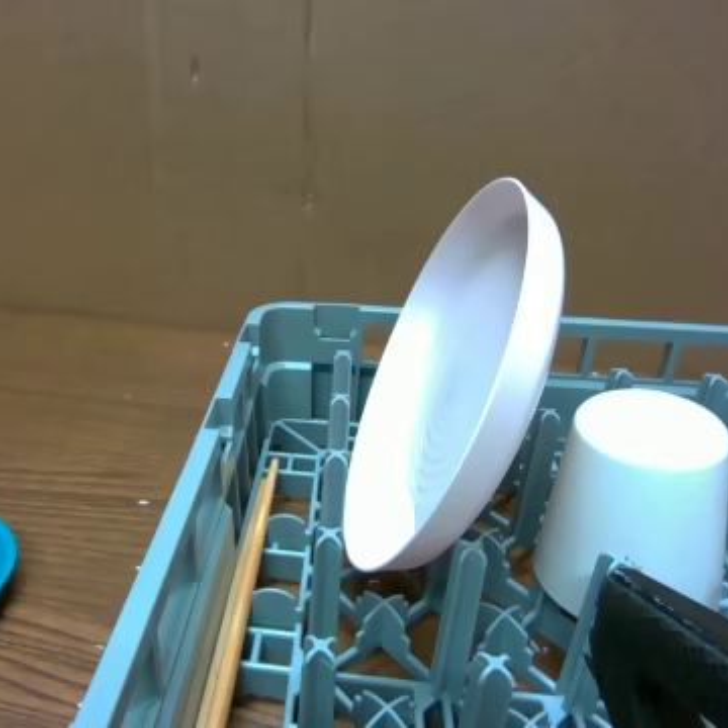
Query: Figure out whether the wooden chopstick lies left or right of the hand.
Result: Should be left.
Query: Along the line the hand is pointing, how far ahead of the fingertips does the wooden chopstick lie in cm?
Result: Estimated 10.2 centimetres.
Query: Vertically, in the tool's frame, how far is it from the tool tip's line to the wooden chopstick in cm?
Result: 14.4 centimetres down.
